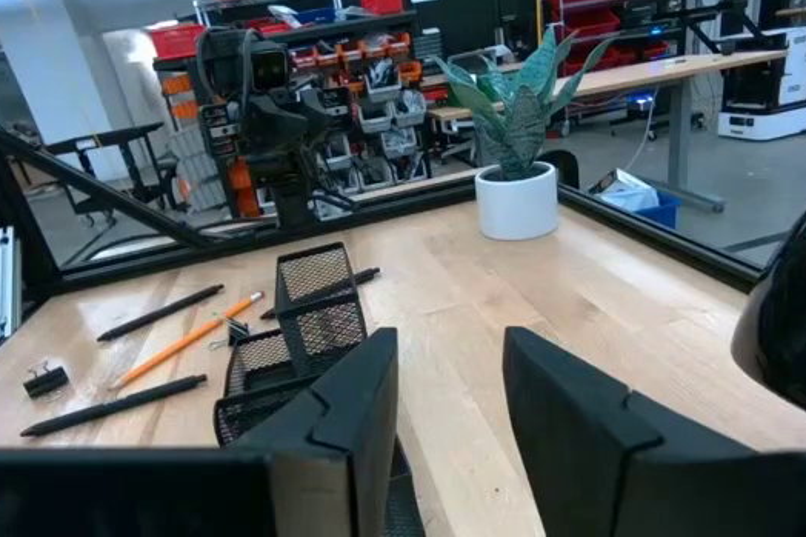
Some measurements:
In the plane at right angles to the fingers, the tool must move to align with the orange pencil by 25.6 centimetres left and 20.2 centimetres down.
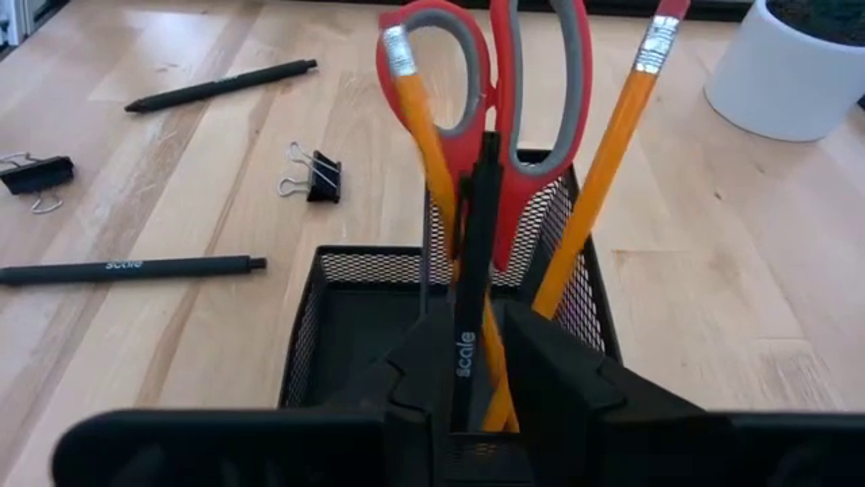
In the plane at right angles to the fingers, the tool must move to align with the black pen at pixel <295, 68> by 12.6 centimetres left and 6.6 centimetres up.
